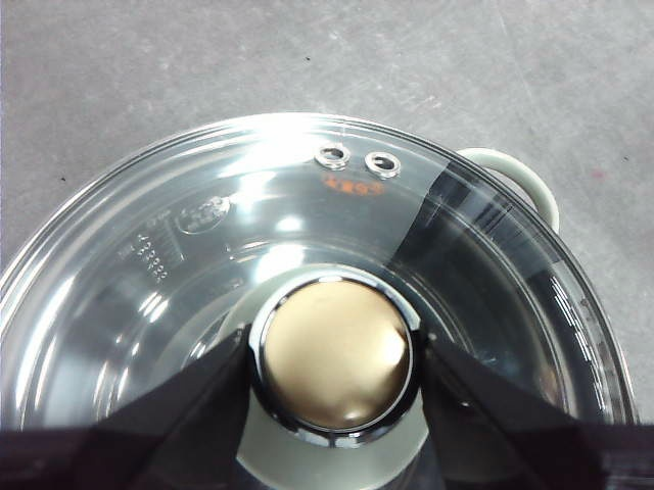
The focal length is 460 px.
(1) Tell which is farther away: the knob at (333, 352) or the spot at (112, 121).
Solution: spot at (112, 121)
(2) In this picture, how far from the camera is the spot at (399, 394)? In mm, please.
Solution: 114
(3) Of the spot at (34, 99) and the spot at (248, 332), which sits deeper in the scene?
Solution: spot at (34, 99)
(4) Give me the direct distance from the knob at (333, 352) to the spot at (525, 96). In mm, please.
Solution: 406
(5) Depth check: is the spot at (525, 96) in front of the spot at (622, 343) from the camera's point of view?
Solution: no
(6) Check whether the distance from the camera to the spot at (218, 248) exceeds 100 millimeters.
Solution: yes
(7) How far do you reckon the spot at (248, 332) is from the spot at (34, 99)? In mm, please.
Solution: 361
